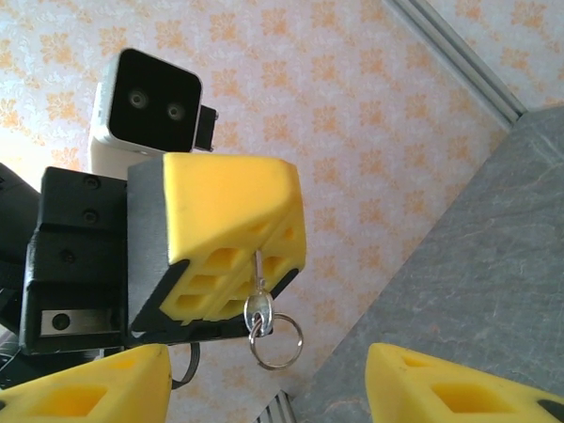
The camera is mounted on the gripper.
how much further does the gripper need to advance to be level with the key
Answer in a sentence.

The fingertips would come level with the key after a forward move of 33 mm.

